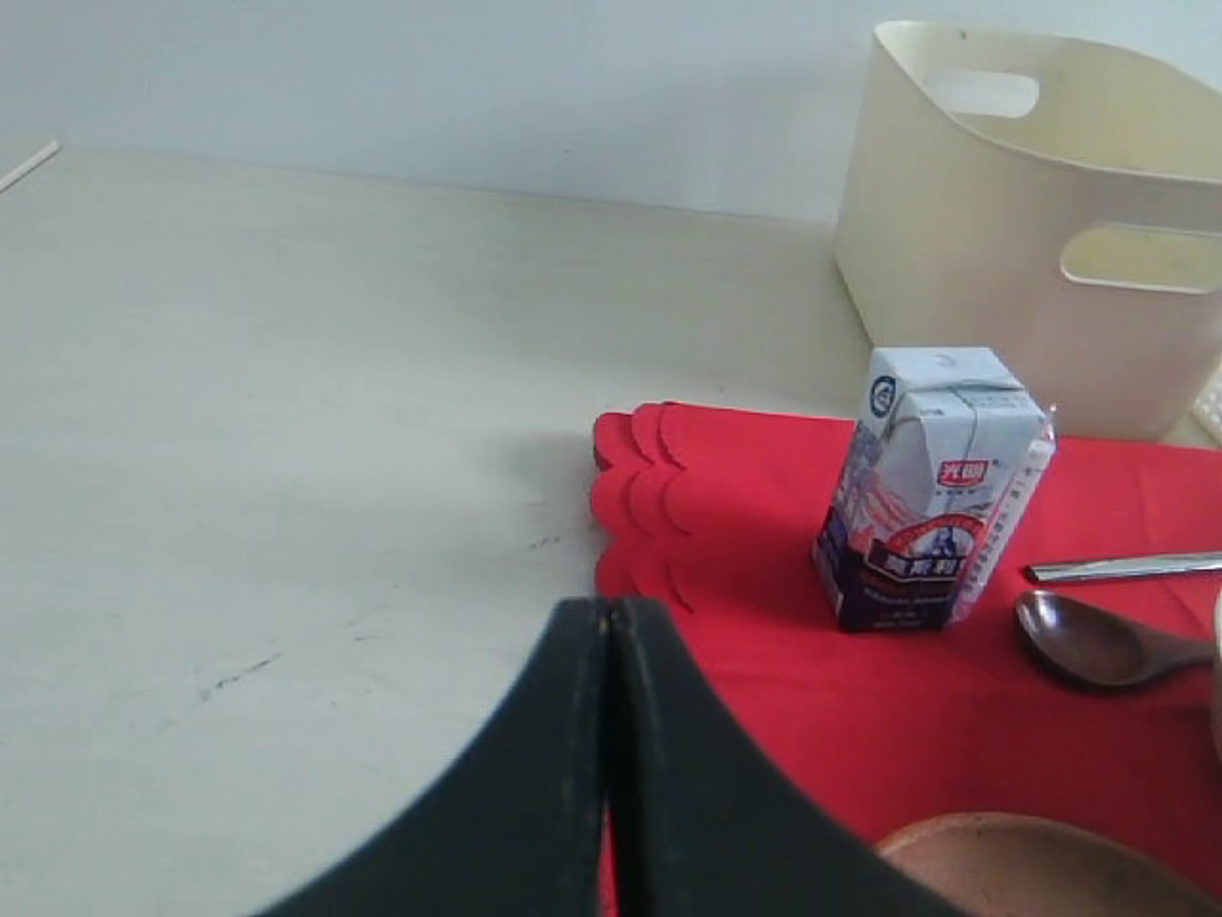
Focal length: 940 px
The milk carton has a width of 5.3 centimetres.
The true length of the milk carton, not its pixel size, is 10.6 centimetres.
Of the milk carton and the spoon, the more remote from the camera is the spoon.
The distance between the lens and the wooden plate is 27.7 centimetres.
